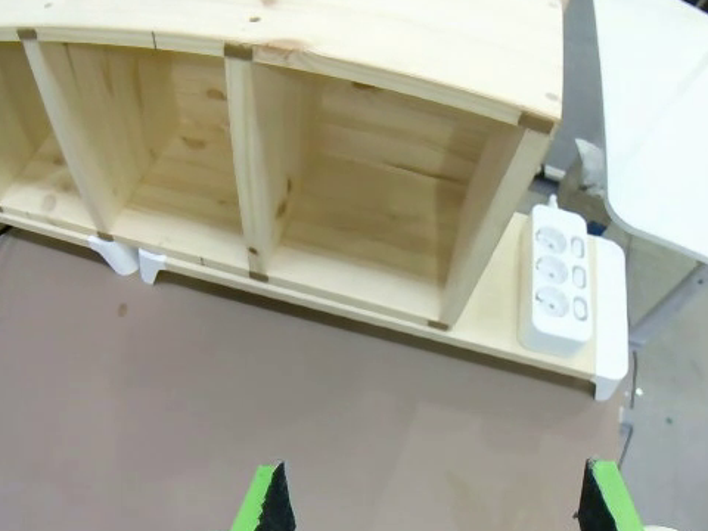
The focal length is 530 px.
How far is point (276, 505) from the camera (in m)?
0.126
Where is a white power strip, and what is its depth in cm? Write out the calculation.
Pixel: (555, 247)
Edge pixels: (521, 276), (589, 276)
Span in the image = 589 − 521 = 68 px
Actual span ≈ 7.7 cm
Distance = focal length × actual span / span in the image = 530 × 7.7 / 68 = 60.0 cm
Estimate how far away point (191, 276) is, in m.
0.576
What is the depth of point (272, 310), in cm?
57.7
